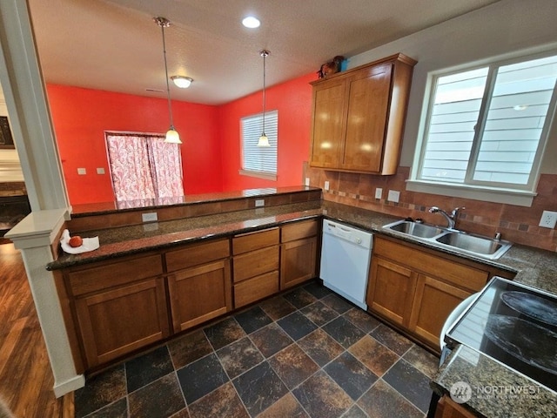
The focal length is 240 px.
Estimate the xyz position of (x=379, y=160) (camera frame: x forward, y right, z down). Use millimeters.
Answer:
(2270, 963, -459)

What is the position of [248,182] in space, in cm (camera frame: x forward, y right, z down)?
(504, -63, -56)

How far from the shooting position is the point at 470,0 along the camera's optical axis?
66.4 inches

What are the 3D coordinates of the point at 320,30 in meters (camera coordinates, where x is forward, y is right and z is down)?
(2.10, 0.37, -1.56)

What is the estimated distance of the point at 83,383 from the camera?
1.56 meters

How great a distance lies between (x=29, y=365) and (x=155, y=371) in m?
0.90

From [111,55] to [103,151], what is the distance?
2.35m

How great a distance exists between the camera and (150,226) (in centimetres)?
201

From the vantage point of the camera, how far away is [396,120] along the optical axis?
223 centimetres

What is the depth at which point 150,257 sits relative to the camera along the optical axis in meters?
1.64

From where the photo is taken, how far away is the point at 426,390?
154 centimetres

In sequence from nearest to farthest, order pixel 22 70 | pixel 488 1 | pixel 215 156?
1. pixel 22 70
2. pixel 488 1
3. pixel 215 156

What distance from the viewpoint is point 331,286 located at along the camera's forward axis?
2.62 metres

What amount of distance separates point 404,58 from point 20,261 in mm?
5079

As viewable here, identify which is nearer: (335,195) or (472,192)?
(472,192)

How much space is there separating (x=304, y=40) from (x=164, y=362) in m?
2.97

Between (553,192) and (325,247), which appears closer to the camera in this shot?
(553,192)

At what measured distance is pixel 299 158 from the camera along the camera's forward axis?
3564mm

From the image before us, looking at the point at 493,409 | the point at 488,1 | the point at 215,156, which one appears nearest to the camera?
the point at 493,409

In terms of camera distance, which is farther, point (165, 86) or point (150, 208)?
point (165, 86)

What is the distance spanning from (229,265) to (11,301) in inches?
91.0

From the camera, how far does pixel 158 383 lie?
158cm

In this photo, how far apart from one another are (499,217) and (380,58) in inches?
66.6
